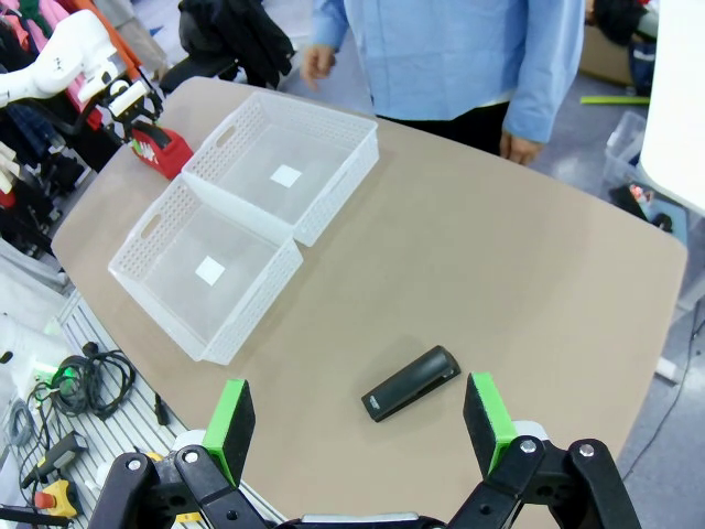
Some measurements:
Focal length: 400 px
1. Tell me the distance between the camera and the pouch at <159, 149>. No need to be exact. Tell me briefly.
70 cm.
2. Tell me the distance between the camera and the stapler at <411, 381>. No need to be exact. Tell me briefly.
42 cm.
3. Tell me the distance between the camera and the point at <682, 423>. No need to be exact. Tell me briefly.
101 cm.
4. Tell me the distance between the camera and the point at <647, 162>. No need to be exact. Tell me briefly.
52 cm.
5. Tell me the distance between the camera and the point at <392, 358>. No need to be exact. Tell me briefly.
49 cm.
